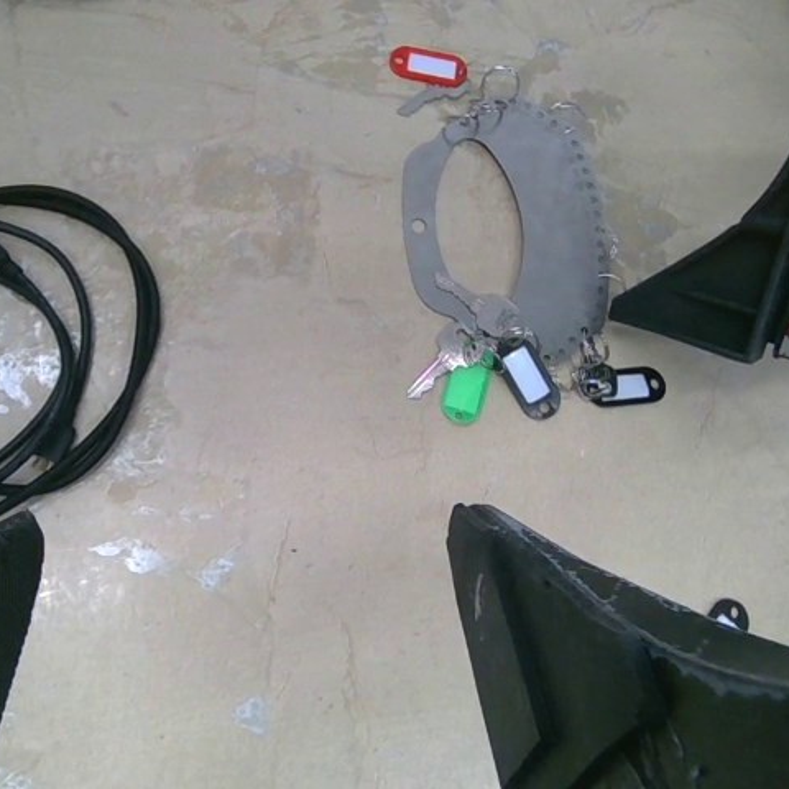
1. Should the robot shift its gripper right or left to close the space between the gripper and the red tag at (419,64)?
right
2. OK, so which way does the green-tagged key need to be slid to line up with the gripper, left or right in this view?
left
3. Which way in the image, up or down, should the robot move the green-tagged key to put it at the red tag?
up
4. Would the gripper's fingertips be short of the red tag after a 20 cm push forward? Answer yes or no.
Yes.
